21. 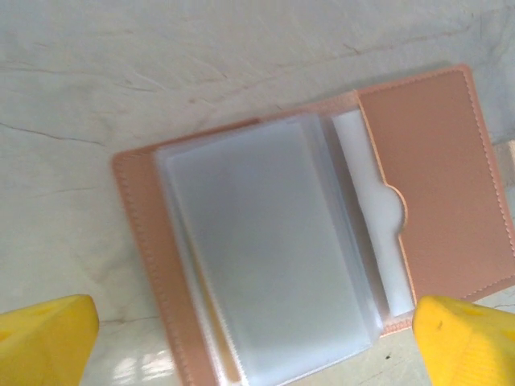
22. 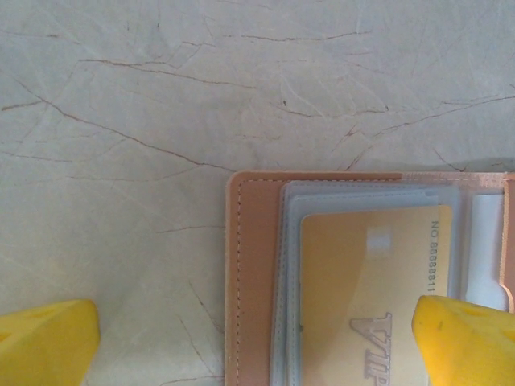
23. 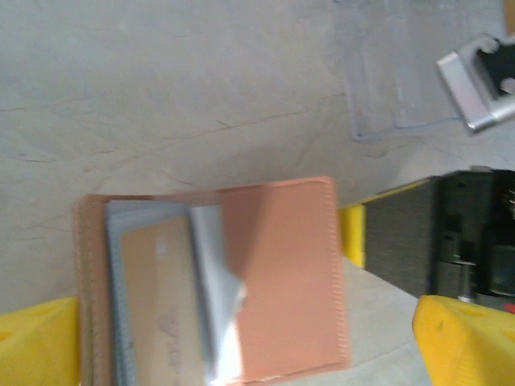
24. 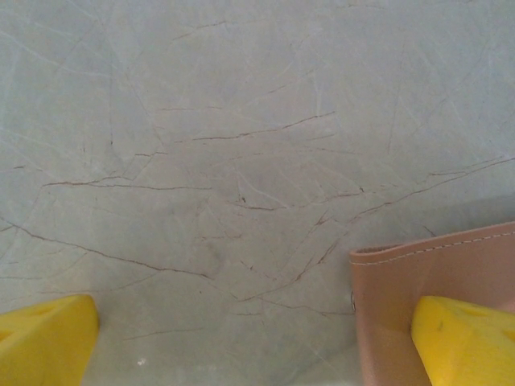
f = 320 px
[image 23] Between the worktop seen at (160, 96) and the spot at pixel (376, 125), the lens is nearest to the worktop seen at (160, 96).
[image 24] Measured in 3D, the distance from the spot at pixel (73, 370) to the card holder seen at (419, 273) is 9.9cm.
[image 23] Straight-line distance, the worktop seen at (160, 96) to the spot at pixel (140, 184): 4.6cm.
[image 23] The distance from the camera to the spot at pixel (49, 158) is 13.7cm.
